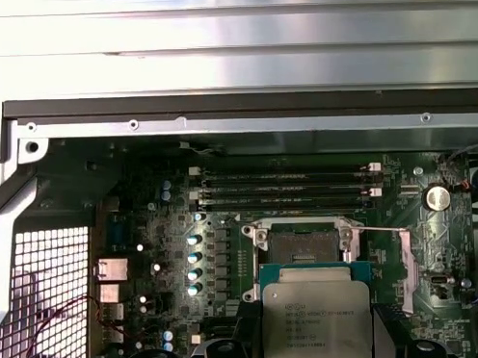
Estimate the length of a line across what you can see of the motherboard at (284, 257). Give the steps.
Actual span ≈ 30.2 cm
Edges: (99, 258), (473, 256)
Span in pixels = sqrt((473 - 99)^2 + (258 - 256)^2) = 374 px
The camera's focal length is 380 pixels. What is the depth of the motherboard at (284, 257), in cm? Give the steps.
Depth = focal length * actual span / span in pixels = 380 * 30.2 / 374 = 30.7 cm
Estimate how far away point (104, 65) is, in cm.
34.3
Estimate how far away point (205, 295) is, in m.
0.318
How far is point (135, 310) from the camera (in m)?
0.312
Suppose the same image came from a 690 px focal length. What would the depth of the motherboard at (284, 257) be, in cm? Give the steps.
Depth = focal length * actual span / span in pixels = 690 * 30.2 / 374 = 55.7 cm
